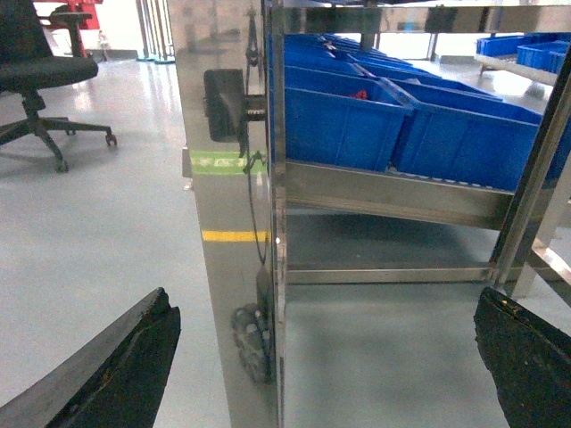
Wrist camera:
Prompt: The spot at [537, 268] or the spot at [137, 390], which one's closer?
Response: the spot at [137, 390]

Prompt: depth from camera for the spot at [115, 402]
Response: 71 millimeters

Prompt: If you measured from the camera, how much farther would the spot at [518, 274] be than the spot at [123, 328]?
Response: 751 millimeters

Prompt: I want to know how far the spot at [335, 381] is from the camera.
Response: 716 millimeters

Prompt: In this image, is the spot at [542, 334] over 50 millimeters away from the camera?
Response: yes

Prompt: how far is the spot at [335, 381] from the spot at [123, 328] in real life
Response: 713 millimeters

